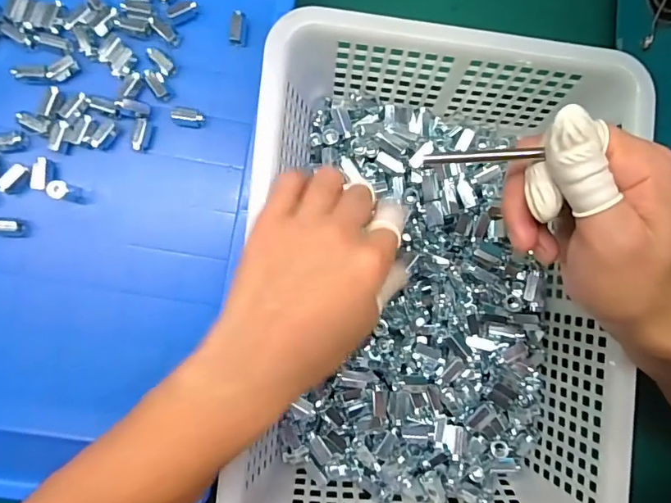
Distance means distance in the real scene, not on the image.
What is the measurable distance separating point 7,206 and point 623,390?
1.368ft

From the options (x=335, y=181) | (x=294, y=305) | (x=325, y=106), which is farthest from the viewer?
(x=325, y=106)

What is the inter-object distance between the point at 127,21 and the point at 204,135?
9.4 cm

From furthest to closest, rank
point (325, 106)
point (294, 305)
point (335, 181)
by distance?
point (325, 106) → point (335, 181) → point (294, 305)

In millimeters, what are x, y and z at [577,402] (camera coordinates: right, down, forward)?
(158, 98, 307)

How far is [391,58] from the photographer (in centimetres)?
29.7

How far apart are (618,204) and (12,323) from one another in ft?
1.245

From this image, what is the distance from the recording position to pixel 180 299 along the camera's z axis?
349 millimetres

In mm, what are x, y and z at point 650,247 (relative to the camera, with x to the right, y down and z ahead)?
(126, -2, 186)

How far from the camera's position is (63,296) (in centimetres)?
34.9

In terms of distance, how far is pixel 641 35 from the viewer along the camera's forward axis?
0.317 metres

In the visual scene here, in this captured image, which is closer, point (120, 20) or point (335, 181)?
point (335, 181)

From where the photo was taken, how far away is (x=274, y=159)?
0.920 feet

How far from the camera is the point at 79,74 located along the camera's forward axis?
13.62 inches

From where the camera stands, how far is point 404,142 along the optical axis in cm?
32.9

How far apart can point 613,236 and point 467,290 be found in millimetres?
142

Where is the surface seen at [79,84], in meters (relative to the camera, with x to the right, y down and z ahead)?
(-0.175, -0.115, 0.345)

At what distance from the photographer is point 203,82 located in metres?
0.354

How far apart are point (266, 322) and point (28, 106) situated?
0.247 m

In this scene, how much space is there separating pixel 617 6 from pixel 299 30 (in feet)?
0.832

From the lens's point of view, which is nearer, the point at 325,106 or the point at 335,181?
the point at 335,181

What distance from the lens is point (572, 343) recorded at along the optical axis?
0.313 meters

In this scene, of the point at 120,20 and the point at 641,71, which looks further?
the point at 120,20
